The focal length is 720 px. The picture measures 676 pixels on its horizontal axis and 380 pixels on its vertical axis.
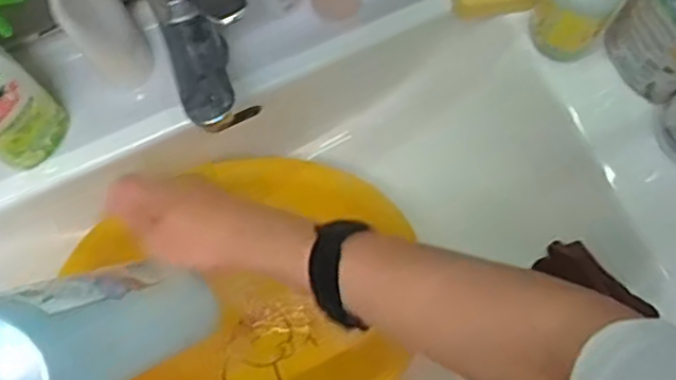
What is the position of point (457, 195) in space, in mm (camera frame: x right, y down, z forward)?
(130, 5, 788)

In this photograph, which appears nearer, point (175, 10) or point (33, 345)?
point (33, 345)

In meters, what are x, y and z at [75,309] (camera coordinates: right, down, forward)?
(-0.138, 0.062, 0.392)

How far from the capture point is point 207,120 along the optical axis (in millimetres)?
488

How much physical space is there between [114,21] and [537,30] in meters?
0.369

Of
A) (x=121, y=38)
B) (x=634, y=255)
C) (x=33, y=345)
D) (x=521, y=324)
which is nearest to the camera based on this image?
(x=33, y=345)

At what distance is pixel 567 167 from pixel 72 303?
1.550 feet

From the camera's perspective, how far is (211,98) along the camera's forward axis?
0.495 metres

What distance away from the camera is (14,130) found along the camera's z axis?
568 mm

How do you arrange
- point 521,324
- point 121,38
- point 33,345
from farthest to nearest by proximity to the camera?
point 121,38 > point 521,324 > point 33,345

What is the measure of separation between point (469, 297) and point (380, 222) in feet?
0.835

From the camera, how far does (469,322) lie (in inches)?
16.35

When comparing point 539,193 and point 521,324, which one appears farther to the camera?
point 539,193

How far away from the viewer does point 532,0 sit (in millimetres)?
644

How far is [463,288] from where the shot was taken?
1.365 feet

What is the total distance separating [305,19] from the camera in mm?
678

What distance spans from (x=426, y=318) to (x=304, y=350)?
29.3cm

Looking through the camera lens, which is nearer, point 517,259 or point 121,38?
point 121,38

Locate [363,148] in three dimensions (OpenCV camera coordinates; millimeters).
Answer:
(30, -48, 823)

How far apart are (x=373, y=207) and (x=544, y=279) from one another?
278 millimetres

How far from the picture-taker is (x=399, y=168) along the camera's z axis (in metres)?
0.812

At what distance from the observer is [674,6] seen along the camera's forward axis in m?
0.550

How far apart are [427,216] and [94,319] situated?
18.70 inches
